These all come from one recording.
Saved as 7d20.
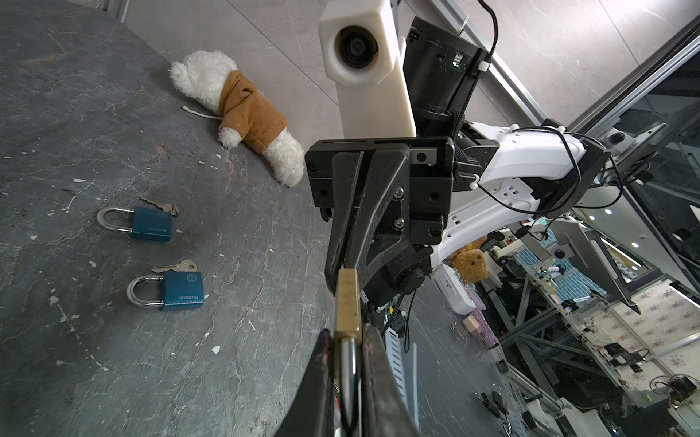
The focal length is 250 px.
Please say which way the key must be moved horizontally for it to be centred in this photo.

right

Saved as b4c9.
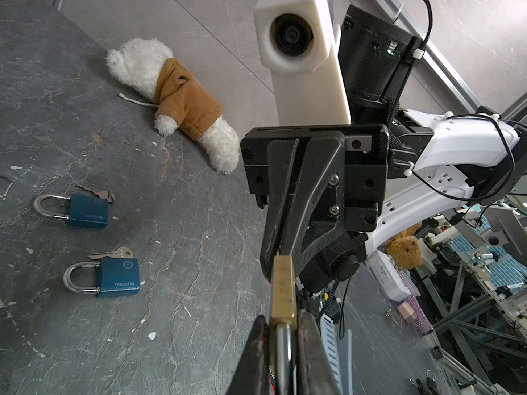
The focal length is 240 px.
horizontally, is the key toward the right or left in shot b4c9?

left

